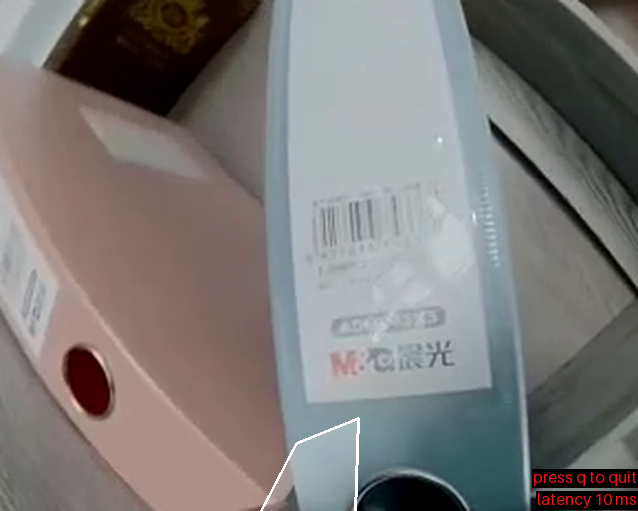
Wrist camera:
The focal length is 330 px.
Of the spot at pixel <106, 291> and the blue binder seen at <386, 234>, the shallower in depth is the blue binder seen at <386, 234>.
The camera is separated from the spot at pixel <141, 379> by 10 cm.
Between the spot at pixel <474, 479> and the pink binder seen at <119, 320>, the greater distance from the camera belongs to the pink binder seen at <119, 320>.
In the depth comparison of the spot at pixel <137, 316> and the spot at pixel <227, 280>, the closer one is the spot at pixel <137, 316>.
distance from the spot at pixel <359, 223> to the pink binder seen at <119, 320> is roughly 10 cm
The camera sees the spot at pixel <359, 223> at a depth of 7 cm.
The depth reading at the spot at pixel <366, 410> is 6 cm.
